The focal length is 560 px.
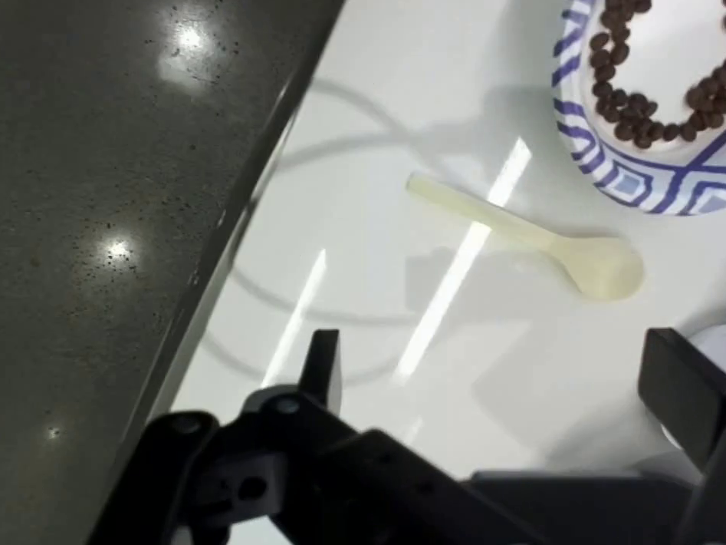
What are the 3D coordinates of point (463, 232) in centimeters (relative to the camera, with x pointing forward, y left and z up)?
(30.7, -5.5, 2.2)

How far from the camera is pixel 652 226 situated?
0.32 metres

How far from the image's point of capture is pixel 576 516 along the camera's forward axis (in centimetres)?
8.5

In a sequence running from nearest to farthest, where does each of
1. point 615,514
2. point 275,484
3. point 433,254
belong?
point 615,514
point 275,484
point 433,254

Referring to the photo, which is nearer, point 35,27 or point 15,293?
point 35,27

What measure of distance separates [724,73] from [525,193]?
0.409 feet

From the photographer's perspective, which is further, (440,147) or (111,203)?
(111,203)

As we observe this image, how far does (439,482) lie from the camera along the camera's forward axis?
0.281 ft

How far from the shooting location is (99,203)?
111.1cm

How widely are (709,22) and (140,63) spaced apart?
982 millimetres

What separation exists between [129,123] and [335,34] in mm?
918

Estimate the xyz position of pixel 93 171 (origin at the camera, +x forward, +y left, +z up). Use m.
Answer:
(1.092, 0.507, 0.191)

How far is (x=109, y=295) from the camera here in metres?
1.17

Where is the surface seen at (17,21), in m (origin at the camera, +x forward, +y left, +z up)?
(0.997, 0.590, 0.429)

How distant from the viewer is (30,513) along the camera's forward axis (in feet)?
4.31

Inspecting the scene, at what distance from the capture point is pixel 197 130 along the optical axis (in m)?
1.08

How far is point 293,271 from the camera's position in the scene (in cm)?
30.6

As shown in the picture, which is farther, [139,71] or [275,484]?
[139,71]

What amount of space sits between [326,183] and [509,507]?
8.86 inches

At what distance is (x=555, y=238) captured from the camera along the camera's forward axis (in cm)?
30.7

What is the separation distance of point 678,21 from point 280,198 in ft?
0.74

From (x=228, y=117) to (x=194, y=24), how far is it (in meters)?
0.17

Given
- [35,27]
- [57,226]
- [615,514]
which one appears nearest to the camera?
[615,514]
